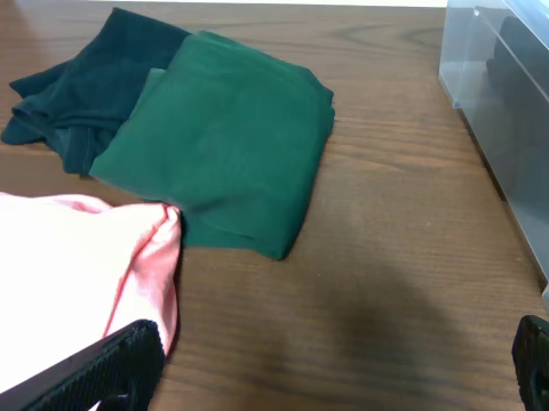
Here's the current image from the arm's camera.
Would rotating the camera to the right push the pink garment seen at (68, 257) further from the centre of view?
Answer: yes
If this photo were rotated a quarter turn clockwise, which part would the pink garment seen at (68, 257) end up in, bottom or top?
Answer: top
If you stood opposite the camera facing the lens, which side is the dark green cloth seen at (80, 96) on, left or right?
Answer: right
